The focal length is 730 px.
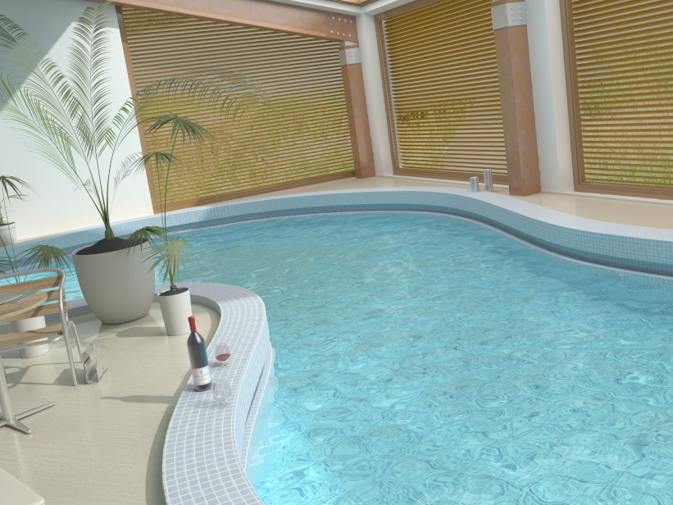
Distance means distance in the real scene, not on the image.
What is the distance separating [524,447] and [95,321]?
4048 millimetres

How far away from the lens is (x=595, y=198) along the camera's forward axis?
876cm

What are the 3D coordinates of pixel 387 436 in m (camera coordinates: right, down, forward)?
(0.28, 1.03, 4.09)

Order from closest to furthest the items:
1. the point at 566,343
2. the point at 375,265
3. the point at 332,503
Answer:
the point at 332,503, the point at 566,343, the point at 375,265

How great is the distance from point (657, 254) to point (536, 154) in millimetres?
3653

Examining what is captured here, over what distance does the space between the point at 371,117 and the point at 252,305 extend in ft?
28.4

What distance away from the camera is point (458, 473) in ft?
11.8

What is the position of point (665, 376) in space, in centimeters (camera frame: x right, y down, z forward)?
(195, 74, 434)

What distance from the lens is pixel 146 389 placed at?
181 inches

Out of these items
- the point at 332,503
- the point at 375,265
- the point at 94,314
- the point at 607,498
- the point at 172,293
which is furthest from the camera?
the point at 375,265

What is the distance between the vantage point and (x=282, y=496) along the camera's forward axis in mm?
3624

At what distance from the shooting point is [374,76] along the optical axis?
13577 millimetres

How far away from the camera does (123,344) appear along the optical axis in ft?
18.3

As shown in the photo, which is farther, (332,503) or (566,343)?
(566,343)

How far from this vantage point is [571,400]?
4.20 metres

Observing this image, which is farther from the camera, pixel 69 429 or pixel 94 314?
pixel 94 314

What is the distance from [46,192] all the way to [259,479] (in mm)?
9768

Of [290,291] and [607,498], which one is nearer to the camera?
[607,498]

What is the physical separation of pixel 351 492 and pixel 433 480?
15.9 inches

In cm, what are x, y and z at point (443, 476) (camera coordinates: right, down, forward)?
(52, 110, 360)

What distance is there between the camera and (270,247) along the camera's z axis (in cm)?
991

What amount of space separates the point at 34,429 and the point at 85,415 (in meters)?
0.29

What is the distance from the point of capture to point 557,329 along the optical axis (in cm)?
535
